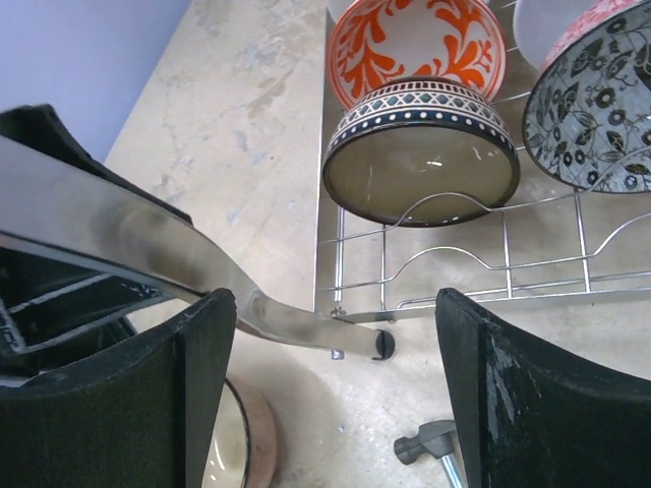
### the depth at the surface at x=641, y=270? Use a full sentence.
The surface at x=641, y=270 sits 256mm from the camera.

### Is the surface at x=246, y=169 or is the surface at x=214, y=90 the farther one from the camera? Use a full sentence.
Between the surface at x=214, y=90 and the surface at x=246, y=169, the one that lies farther from the camera is the surface at x=214, y=90.

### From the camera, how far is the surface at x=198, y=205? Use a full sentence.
The surface at x=198, y=205 has a depth from the camera of 527mm.

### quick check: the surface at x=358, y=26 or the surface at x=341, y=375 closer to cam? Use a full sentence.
The surface at x=358, y=26 and the surface at x=341, y=375 differ in depth, and the closer of them is the surface at x=358, y=26.

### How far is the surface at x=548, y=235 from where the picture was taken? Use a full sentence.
In camera coordinates, the surface at x=548, y=235 has a depth of 292mm.

